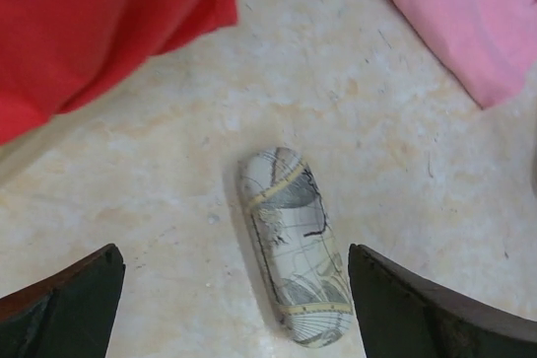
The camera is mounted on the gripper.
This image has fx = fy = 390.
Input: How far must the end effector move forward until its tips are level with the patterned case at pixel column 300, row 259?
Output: In the gripper's forward direction, the gap from the tips to the patterned case measures 7.3cm.
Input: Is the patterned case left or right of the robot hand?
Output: To center on the patterned case, the arm must translate right.
